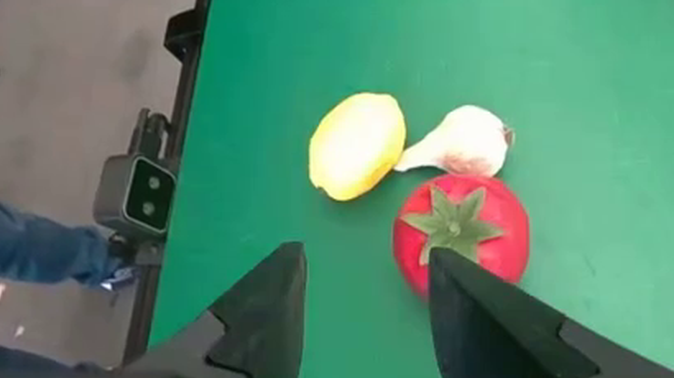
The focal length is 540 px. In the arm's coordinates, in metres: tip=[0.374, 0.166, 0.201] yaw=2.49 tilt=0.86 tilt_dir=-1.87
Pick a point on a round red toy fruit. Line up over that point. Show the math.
Round red toy fruit: pixel (462, 214)
Spot straight below the gripper: (483, 359)
Offset right in the picture: about 0.005 m, ignoring height (the point only appears left of the landing spot because of the viewpoint)
Offset up in the picture: about 0.058 m
Picture right, in the arm's axes = (cos(yaw), sin(yaw)) = (cos(2.49), sin(2.49)) = (-0.795, 0.606)
Picture up, in the arm's axes = (-sin(yaw), cos(yaw)) = (-0.606, -0.795)
Move = offset right * picture right + offset up * picture up = 0.005 * (-0.795, 0.606) + 0.058 * (-0.606, -0.795) = (-0.039, -0.043) m
New position = tip + move = (0.374, 0.166) + (-0.039, -0.043) = (0.335, 0.123) m
Distance to move = sqrt((-0.039)^2 + (-0.043)^2) = 0.058 m
Lined up already (within 0.02 m)? 0.058 >= 0.02, so no
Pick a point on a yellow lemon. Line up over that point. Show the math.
Yellow lemon: pixel (357, 143)
Spot straight below the gripper: (483, 359)
Offset right in the picture: about -0.049 m
Offset up in the picture: about 0.112 m
Picture right, in the arm's axes = (cos(yaw), sin(yaw)) = (cos(2.49), sin(2.49)) = (-0.795, 0.606)
Picture up, in the arm's axes = (-sin(yaw), cos(yaw)) = (-0.606, -0.795)
Move = offset right * picture right + offset up * picture up = -0.049 * (-0.795, 0.606) + 0.112 * (-0.606, -0.795) = (-0.029, -0.119) m
New position = tip + move = (0.374, 0.166) + (-0.029, -0.119) = (0.345, 0.047) m
Distance to move = sqrt((-0.029)^2 + (-0.119)^2) = 0.122 m
Lined up already (within 0.02 m)? 0.122 >= 0.02, so no
